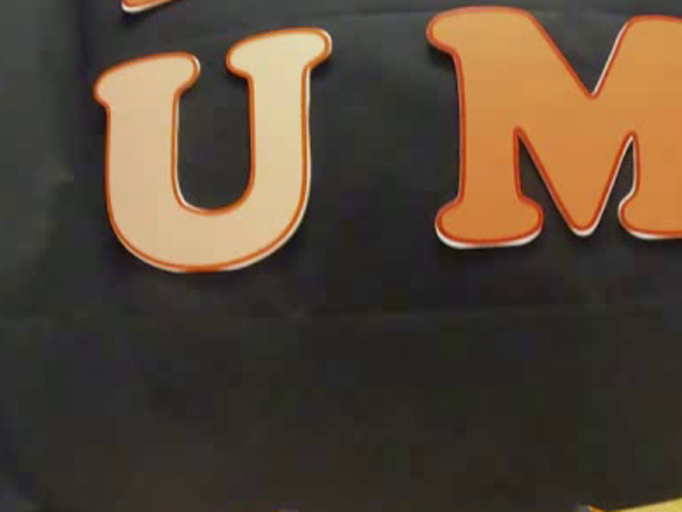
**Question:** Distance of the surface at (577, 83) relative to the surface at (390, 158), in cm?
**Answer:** ~23.1 cm

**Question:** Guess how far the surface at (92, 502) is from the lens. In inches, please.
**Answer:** ~25.9 in

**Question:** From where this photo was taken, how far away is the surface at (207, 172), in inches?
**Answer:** ~24.4 in

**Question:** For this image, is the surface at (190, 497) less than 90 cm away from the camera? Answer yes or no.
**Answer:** yes

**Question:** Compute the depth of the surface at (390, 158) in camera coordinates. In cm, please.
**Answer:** ~59.1 cm

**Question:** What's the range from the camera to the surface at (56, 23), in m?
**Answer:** ~0.644 m

